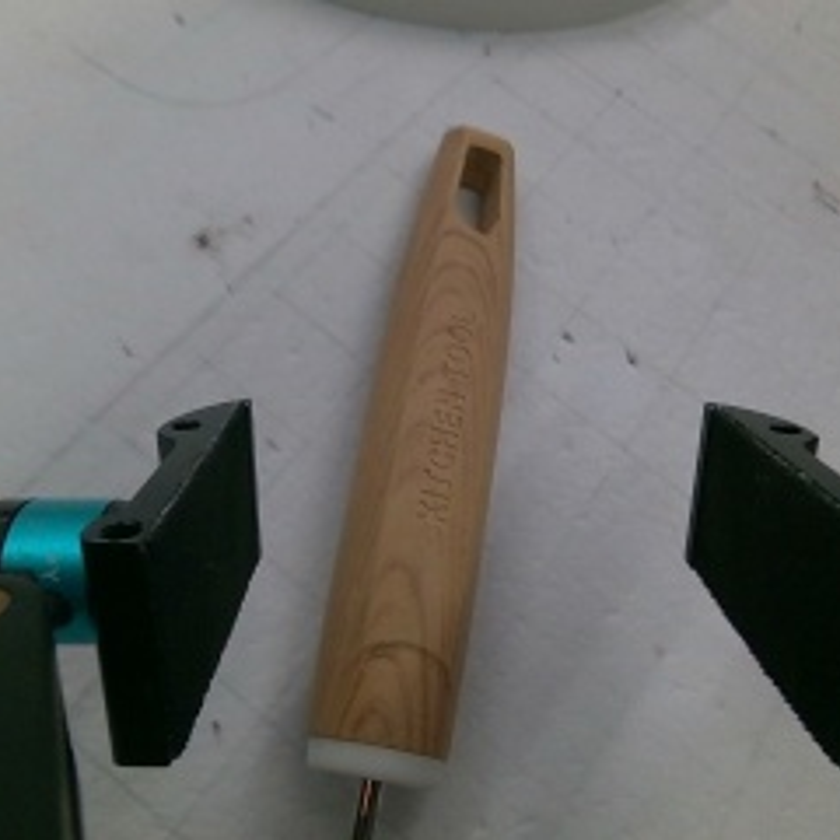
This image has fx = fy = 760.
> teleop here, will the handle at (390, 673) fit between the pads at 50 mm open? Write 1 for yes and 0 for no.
1
